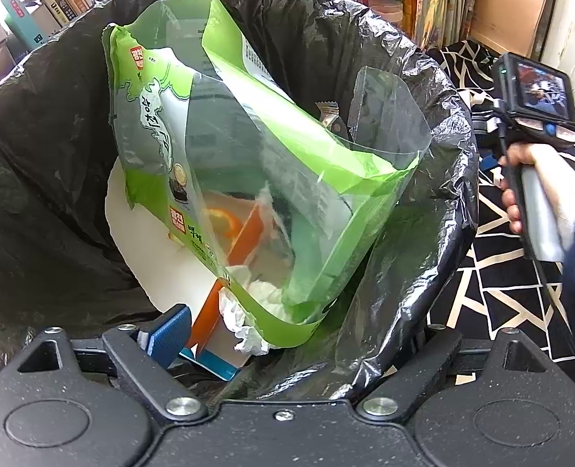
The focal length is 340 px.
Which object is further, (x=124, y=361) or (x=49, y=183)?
(x=49, y=183)

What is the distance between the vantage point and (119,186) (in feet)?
0.84

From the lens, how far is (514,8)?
1.376 ft

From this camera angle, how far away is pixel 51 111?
189mm

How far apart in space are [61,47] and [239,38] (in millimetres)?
127

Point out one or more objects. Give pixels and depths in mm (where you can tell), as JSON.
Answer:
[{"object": "black bin bag", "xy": [39, 160], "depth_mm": 195}, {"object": "green-and-clear plastic package", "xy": [250, 169]}]

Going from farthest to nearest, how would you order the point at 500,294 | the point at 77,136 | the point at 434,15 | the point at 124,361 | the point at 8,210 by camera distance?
the point at 434,15, the point at 500,294, the point at 77,136, the point at 8,210, the point at 124,361

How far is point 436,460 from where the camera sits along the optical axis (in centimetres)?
4.3

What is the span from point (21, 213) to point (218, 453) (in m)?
0.22

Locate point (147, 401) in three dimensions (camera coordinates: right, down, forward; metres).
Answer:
(-0.030, 0.036, 0.062)

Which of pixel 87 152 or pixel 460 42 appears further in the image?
pixel 460 42

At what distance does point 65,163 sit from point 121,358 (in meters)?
0.20

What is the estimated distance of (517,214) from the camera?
0.885 feet

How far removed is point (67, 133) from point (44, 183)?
4.2 centimetres

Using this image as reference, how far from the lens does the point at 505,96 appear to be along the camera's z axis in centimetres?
24.2

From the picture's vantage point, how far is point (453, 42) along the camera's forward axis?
1.761 feet

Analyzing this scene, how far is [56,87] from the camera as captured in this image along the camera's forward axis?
0.600 feet

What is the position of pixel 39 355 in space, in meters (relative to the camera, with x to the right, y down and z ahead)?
(-0.069, 0.034, 0.072)
